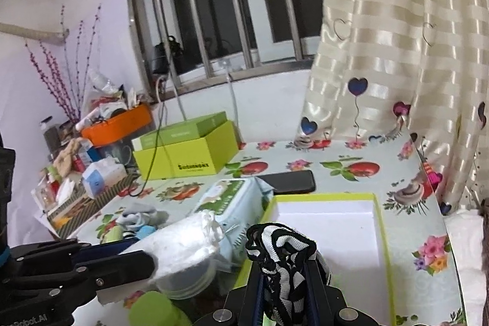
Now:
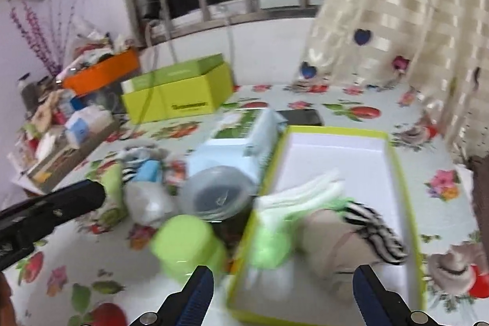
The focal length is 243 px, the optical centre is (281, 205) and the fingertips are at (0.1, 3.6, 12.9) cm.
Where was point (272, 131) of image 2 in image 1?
[253, 203]
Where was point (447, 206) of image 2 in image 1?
[433, 280]
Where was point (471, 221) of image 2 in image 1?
[455, 297]
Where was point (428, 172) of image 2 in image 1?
[419, 239]
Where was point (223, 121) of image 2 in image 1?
[207, 194]
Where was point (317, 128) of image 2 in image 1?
[302, 197]
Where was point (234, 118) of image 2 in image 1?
[217, 191]
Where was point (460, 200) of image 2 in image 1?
[448, 273]
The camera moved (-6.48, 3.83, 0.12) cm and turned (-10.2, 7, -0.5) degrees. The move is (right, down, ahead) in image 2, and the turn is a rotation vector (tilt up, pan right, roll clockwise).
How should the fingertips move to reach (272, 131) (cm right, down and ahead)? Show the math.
Match in image 1: (253, 203)
Lens distortion: small
Corrected for the turn = (253, 203) rotated by (10.2, -7, 0.5) degrees = (222, 158)
Shift in x = 222 - 272 = -50 px
Pixels from centre = 222 - 281 = -59 px
Depth = (focal length * move right - pixels from centre * move ahead) / shift = (243 * (-6.48) - (-59) * 0.12) / (-50) = (-1574.64 - (-7.08)) / (-50) = -1567.56 / (-50) = 31.4 cm
Right of the camera: about -1.3 cm
Down from the camera: about -9.9 cm
Offset = (right, down, depth) - fingertips = (-1.3, -9.9, 31.4) - (0.1, 3.6, 12.9) = (-1.4, -13.5, 18.5) cm
Between the fingers? no
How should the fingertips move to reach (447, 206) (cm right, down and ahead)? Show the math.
Match in image 1: (433, 280)
Lens distortion: too large to triangulate
Estimated depth: about 23.9 cm
Right of the camera: about 19.6 cm
Down from the camera: about 0.1 cm
Offset = (right, down, depth) - fingertips = (19.6, 0.1, 23.9) - (0.1, 3.6, 12.9) = (19.5, -3.5, 11.0) cm
Between the fingers? no
